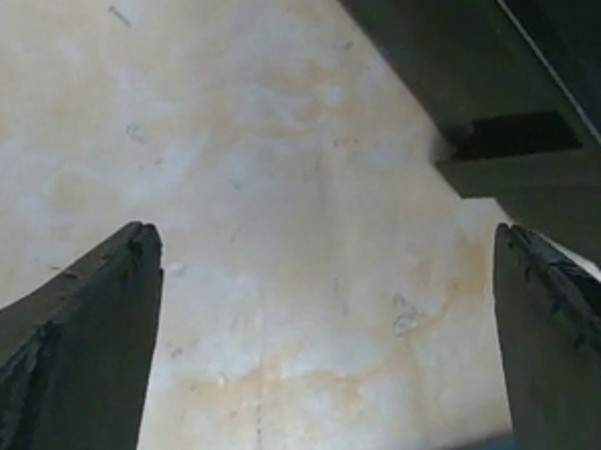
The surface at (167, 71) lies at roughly 23.4 cm from the camera.
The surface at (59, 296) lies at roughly 11.0 cm from the camera.
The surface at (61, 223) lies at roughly 22.4 cm from the camera.
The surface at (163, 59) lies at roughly 23.3 cm from the camera.
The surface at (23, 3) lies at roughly 22.0 cm from the camera.
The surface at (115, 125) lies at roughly 22.9 cm from the camera.
